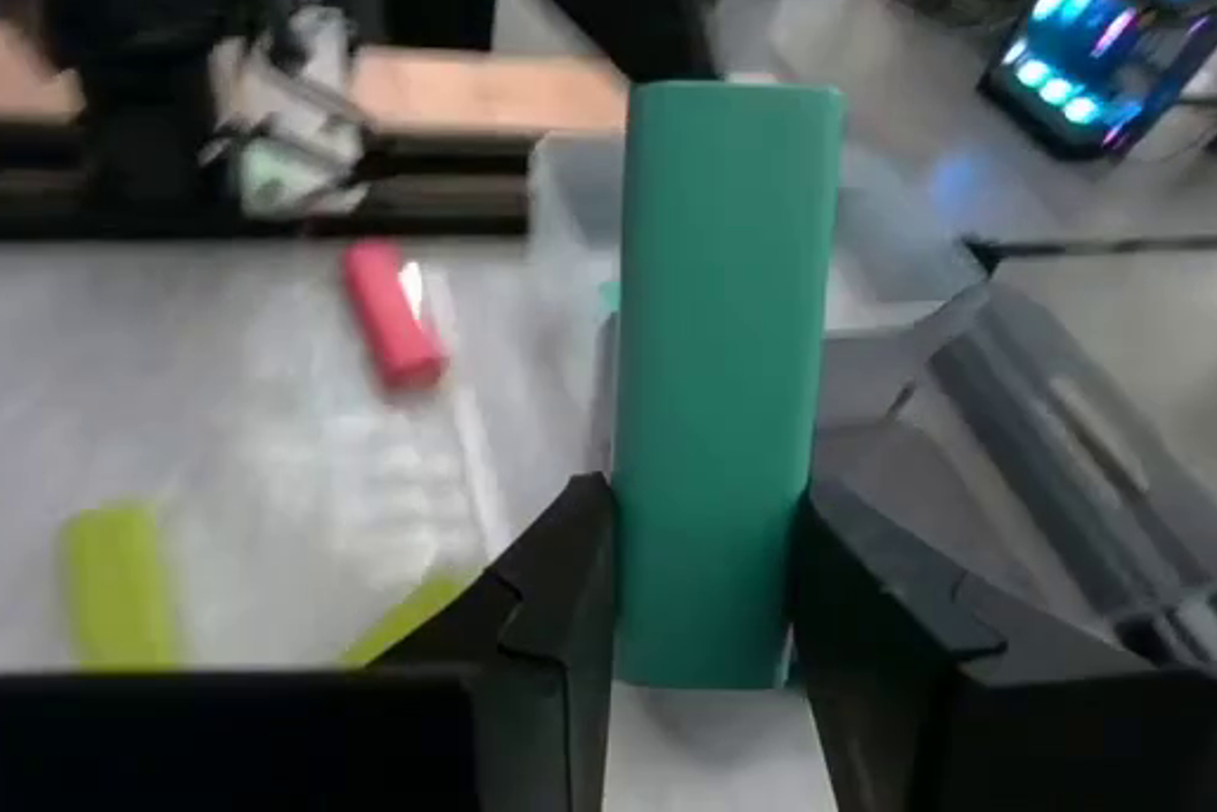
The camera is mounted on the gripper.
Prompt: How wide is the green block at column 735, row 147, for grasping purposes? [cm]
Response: 2.4 centimetres

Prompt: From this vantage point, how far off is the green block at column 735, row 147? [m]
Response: 0.088 metres

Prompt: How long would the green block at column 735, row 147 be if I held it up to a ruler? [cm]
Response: 7.3 centimetres

